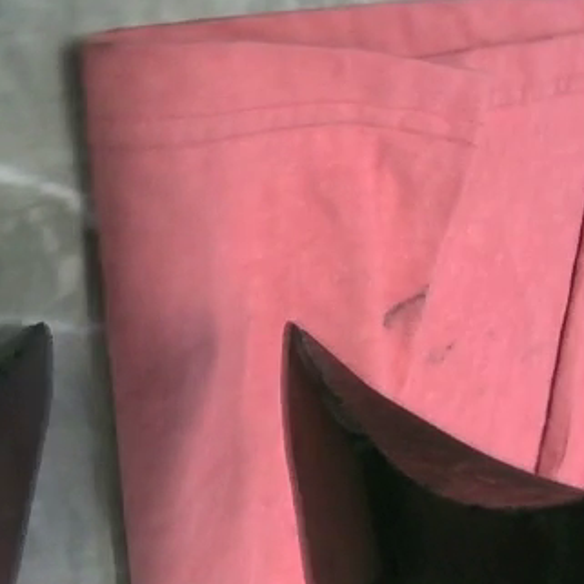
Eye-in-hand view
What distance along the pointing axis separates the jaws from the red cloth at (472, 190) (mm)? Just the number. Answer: 81
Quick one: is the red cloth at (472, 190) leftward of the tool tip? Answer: No
